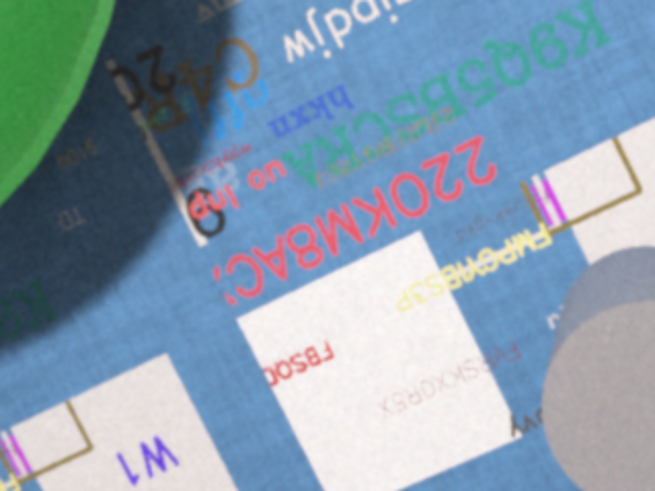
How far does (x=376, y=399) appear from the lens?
0.273 meters

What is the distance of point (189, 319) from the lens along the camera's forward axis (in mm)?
282

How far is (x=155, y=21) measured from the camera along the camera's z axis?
27.0cm

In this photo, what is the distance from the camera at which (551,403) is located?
0.669ft

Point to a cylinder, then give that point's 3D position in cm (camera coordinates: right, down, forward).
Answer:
(651, 385), at (5.9, 2.6, 19.9)
